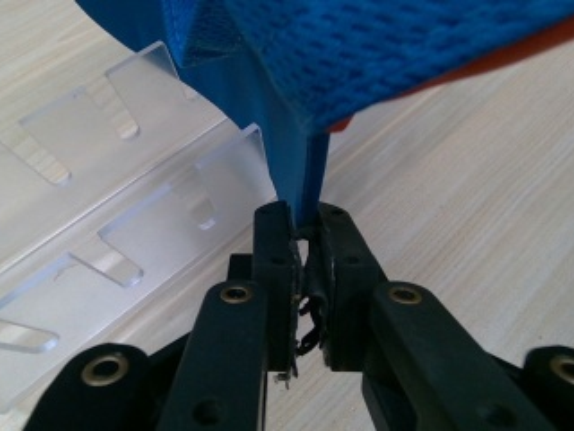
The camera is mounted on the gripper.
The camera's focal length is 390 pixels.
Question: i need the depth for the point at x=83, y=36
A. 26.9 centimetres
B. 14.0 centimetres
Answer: A

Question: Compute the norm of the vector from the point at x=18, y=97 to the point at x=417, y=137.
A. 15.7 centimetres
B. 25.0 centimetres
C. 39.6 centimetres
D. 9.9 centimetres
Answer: B

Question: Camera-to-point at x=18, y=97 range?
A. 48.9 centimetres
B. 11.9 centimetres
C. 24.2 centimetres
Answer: C

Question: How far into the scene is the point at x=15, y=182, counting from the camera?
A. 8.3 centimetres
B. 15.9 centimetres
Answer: B

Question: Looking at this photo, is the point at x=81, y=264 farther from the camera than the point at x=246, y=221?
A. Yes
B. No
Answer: B

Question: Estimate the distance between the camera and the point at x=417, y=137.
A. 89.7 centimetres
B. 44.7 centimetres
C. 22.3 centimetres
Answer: C

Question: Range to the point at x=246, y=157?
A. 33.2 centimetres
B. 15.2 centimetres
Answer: B

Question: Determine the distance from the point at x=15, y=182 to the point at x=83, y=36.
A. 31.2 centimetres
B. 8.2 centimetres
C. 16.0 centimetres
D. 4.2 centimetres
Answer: C

